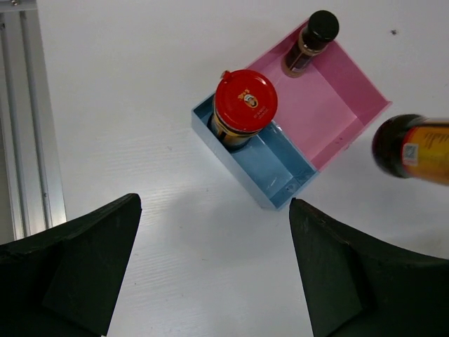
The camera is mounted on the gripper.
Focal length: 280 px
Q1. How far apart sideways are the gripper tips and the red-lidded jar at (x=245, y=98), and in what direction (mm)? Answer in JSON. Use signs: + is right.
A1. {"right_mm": 26}

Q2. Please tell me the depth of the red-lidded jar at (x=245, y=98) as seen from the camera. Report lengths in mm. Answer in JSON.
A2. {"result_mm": 278}

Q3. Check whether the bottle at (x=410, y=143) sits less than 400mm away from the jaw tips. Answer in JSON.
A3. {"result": true}

